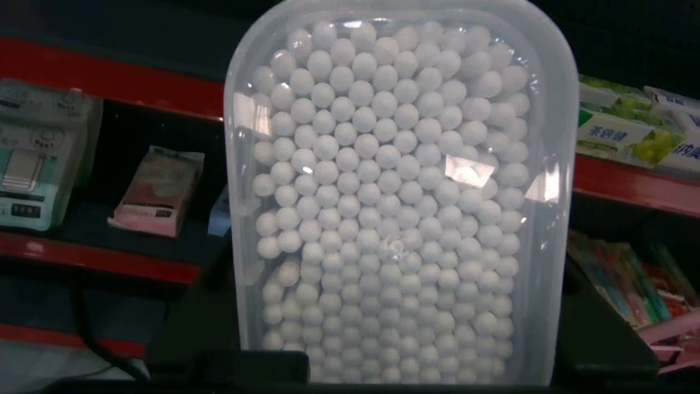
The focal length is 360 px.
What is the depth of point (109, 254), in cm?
65.1
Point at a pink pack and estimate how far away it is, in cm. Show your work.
Position in the image: (149, 212)
Endpoints: (132, 180), (189, 201)
Span in the image = sqrt((189 - 132)^2 + (201 - 180)^2) = 61 px
Actual span ≈ 12.3 cm
Distance from the camera = focal length * actual span / span in the image = 360 * 12.3 / 61 = 72.6 cm
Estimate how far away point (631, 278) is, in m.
0.807
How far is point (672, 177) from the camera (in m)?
0.401
